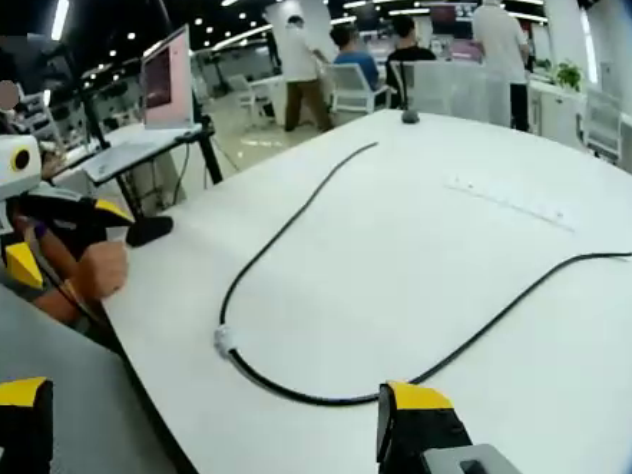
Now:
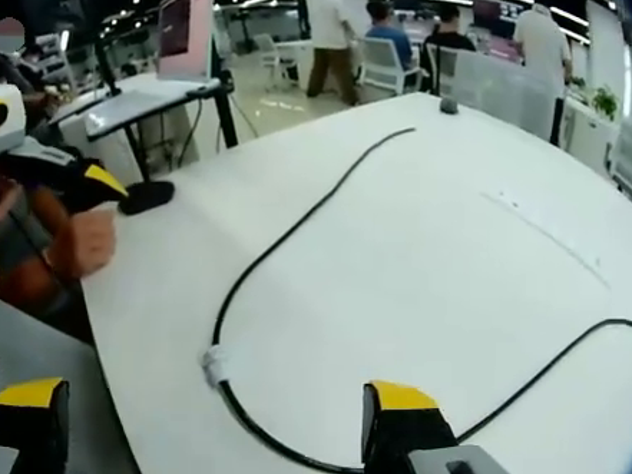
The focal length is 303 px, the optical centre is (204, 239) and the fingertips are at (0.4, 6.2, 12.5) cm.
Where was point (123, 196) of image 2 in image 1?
[132, 223]
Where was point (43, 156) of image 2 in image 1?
[57, 195]
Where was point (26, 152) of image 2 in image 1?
[42, 193]
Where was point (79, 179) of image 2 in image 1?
[91, 211]
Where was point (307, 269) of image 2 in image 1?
[293, 263]
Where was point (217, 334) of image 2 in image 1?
[223, 316]
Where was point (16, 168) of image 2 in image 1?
[34, 207]
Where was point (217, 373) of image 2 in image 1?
[226, 344]
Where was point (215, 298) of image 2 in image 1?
[219, 294]
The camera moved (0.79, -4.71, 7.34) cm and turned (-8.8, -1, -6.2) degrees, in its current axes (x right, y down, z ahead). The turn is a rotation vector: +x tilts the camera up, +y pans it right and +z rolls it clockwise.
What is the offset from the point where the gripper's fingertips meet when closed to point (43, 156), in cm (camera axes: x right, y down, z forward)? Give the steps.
In image 1: (57, 195)
Lens distortion: too large to triangulate
Estimated depth ≈ 25.5 cm
Right of the camera ≈ -15.5 cm
Down from the camera ≈ -8.0 cm
From the fingertips = (right, down, depth) - fingertips = (-15.5, -8.0, 25.5) - (0.4, 6.2, 12.5) = (-15.9, -14.2, 13.0) cm
Between the fingers? no
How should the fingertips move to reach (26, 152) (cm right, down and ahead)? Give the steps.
In image 1: (42, 193)
Lens distortion: too large to triangulate
Estimated depth ≈ 24.7 cm
Right of the camera ≈ -17.1 cm
Down from the camera ≈ -8.4 cm
From the fingertips = (right, down, depth) - fingertips = (-17.1, -8.4, 24.7) - (0.4, 6.2, 12.5) = (-17.5, -14.6, 12.2) cm
Between the fingers? no
